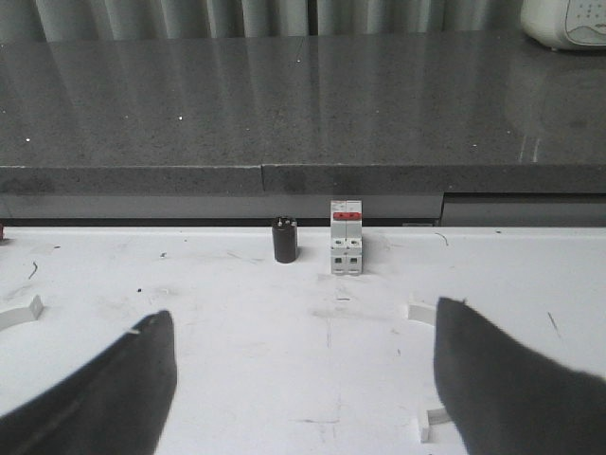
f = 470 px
Seen from the camera, of pixel (476, 118) and pixel (383, 282) the further one is pixel (476, 118).
Pixel (418, 291) has a depth from the camera of 0.515 m.
From the viewpoint of this photo, pixel (583, 142) is 0.569 m away.
For pixel (132, 383) versus pixel (535, 26), closer to the camera is pixel (132, 383).
The camera sees pixel (350, 174) at a depth of 0.568 m.
The straight-line distance between pixel (583, 142) and pixel (535, 26) is 0.464 m.
From pixel (418, 291) to pixel (132, 383) it is 0.458 m.
